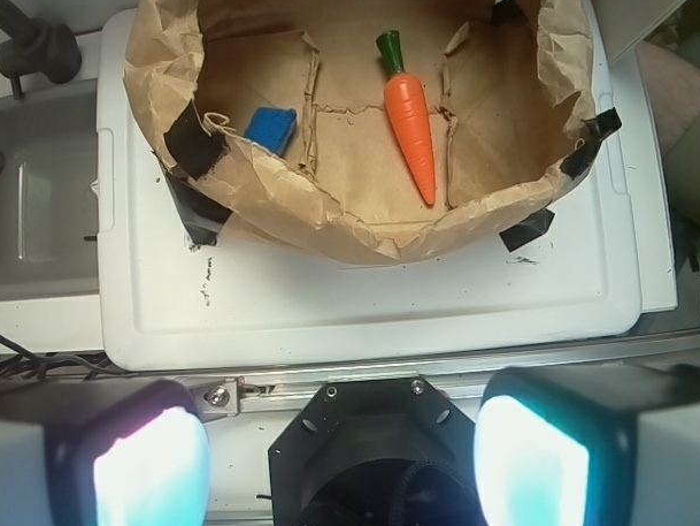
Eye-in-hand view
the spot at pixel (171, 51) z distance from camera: 0.186 metres.
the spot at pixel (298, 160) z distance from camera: 0.281 metres.
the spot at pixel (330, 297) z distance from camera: 0.278 metres.
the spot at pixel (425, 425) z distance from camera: 0.254 metres.
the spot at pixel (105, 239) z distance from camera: 0.275 metres.
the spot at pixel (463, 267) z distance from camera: 0.284 metres.
